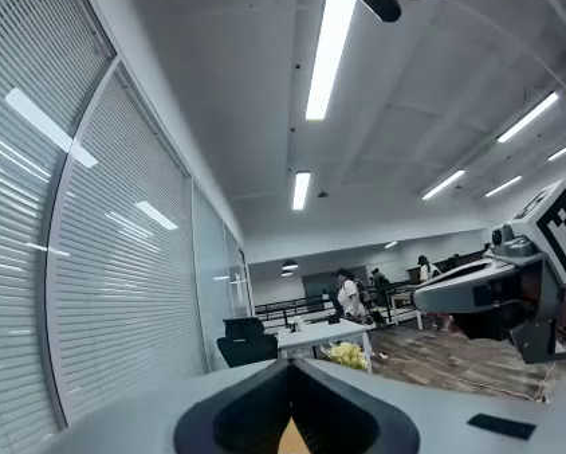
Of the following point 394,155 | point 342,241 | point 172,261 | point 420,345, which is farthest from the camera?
point 342,241

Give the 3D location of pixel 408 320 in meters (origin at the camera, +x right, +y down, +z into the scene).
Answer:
(3.261, 2.315, 4.340)

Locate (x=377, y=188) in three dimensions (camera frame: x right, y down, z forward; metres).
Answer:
(2.592, -1.113, 5.343)

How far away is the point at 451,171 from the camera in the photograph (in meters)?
4.478

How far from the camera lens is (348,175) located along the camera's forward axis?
465.6cm

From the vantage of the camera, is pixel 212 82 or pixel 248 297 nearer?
pixel 212 82

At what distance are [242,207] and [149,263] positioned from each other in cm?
421.8

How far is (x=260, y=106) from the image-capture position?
104.39 inches

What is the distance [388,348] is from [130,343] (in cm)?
371.4

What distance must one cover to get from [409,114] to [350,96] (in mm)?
1231

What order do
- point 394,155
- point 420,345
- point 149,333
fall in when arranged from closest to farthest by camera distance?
point 149,333 < point 420,345 < point 394,155

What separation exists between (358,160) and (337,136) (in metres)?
0.975

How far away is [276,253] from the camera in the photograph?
4985mm

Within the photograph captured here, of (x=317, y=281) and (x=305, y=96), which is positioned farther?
(x=317, y=281)

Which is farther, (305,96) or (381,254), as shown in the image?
(381,254)

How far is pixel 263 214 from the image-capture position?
16.744ft

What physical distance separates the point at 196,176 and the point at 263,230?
10.647 ft

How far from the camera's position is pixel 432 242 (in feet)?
17.240

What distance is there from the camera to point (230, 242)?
3204mm

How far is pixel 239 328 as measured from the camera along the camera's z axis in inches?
55.87

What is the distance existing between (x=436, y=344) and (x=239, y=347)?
3.126 m

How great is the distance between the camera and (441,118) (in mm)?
3059

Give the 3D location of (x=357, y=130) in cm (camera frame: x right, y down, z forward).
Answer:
(129.2, -173.1, 339.8)
